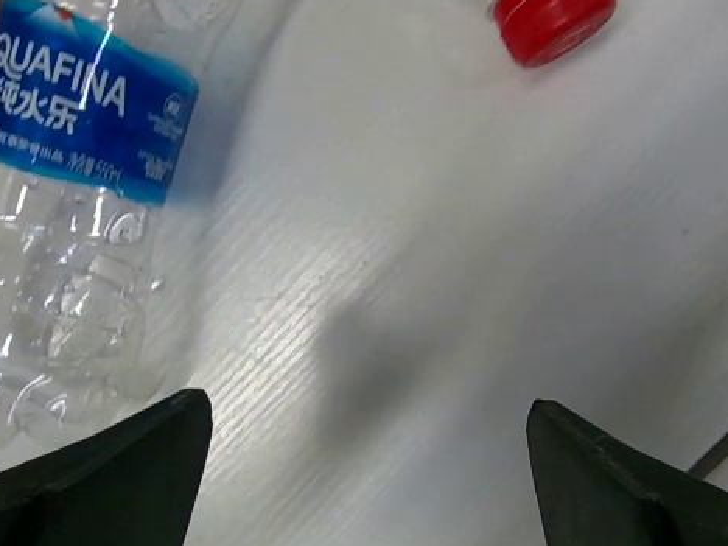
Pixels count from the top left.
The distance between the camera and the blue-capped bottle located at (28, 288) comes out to 0.21 m.
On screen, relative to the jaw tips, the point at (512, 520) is lower.
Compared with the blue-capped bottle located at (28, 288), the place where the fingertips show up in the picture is lower.
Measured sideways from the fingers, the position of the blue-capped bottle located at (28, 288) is 0.12 m to the left.
